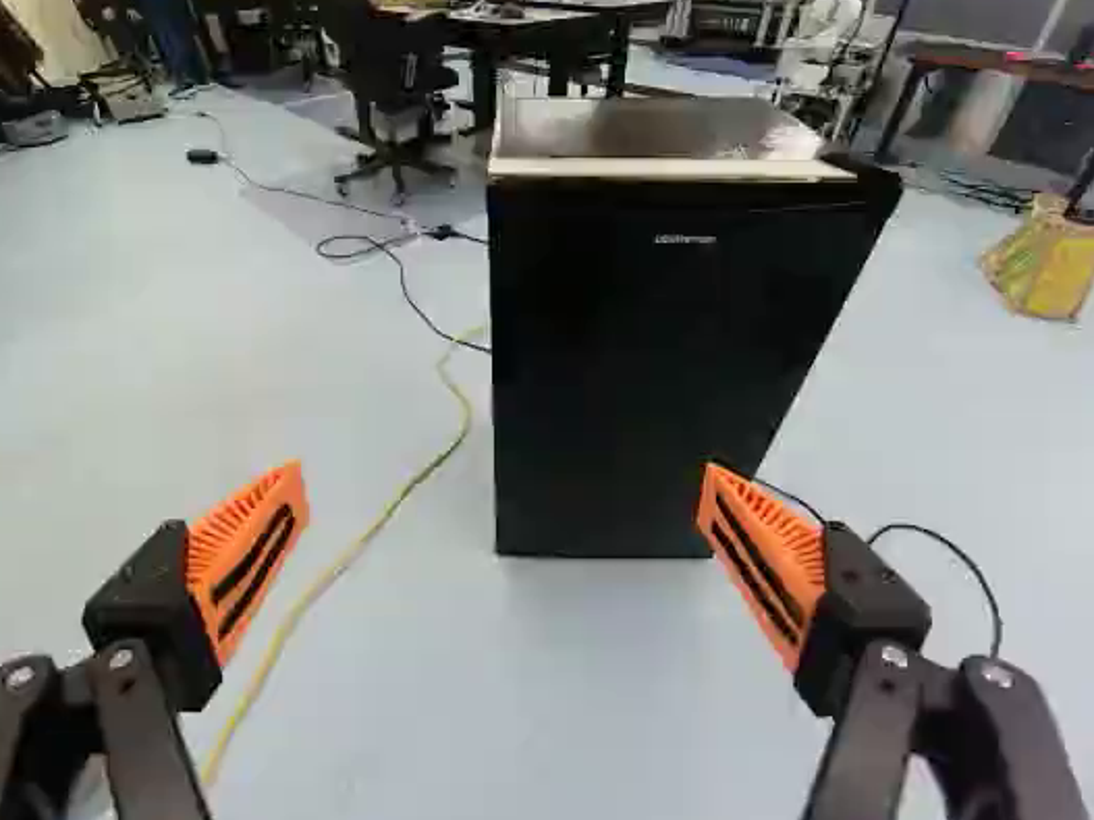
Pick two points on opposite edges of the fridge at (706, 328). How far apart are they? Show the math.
True span ≈ 44.7 cm
Edge pixels: (491, 321), (829, 333)
Span in the image = √((829 - 491)² + (333 - 321)²) = 338 px
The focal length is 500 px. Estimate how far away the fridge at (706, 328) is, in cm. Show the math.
Depth = focal length · true span / span in the image = 500 · 44.7 / 338 = 66.1 cm
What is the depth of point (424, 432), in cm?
130.7
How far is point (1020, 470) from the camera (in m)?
1.220
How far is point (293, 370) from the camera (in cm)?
151.7
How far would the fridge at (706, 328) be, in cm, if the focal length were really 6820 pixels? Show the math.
Depth = focal length · true span / span in the image = 6820 · 44.7 / 338 = 901.9 cm
